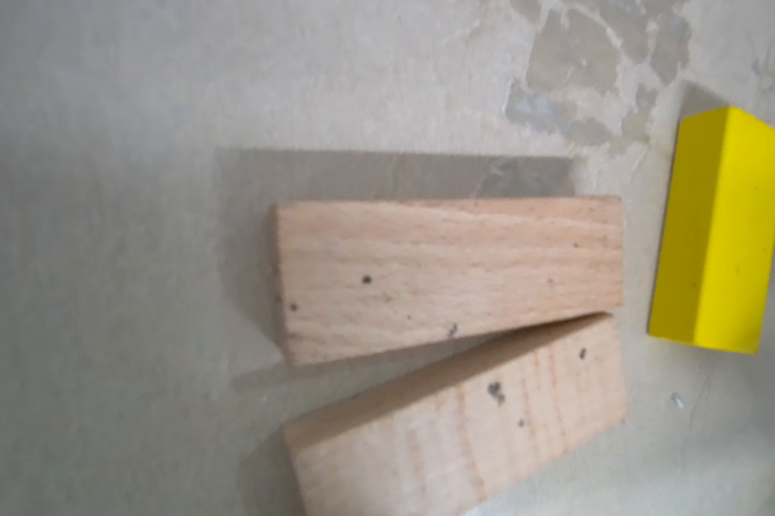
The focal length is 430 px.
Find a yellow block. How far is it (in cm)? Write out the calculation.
Pixel: (730, 163)
Edges: (702, 346), (738, 109)
Apparent size = √((738 - 702)² + (346 - 109)²) = 240 px
Physical size ≈ 6.0 cm
Distance from the camera = focal length · physical size / apparent size = 430 · 6.0 / 240 = 10.8 cm
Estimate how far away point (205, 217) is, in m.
0.07
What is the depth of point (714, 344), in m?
0.12
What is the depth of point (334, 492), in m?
0.07
